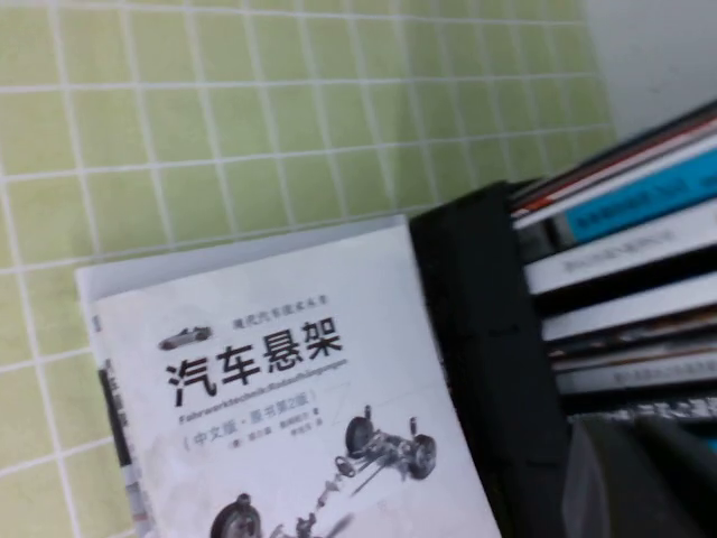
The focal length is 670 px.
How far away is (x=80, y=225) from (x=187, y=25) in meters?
0.16

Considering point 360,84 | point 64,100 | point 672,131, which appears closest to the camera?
point 672,131

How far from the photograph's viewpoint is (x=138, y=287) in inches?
14.53

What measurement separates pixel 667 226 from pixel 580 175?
0.177 feet

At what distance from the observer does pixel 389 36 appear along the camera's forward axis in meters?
0.53

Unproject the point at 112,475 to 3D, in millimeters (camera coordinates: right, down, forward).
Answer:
(-125, 105, 360)

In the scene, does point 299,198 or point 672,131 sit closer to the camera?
point 672,131

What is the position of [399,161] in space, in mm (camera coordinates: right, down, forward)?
(37, -86, 505)

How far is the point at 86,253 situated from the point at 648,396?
319 mm

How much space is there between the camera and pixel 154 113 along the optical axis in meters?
0.42

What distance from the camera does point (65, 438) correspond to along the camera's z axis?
0.35 metres

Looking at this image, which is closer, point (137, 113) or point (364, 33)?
point (137, 113)

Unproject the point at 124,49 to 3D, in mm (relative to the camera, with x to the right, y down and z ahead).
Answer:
(-138, -140, 419)

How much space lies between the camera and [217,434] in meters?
0.36

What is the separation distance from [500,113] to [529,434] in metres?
0.29

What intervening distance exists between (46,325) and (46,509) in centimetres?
9.3

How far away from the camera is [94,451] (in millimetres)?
358

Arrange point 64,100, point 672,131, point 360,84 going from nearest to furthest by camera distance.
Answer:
point 672,131 < point 64,100 < point 360,84

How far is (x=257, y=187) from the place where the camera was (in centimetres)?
44.3

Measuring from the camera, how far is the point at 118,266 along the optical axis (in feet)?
1.22

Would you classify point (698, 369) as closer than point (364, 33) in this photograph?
Yes

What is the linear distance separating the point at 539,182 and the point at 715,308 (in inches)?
4.36

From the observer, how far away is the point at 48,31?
15.67 inches
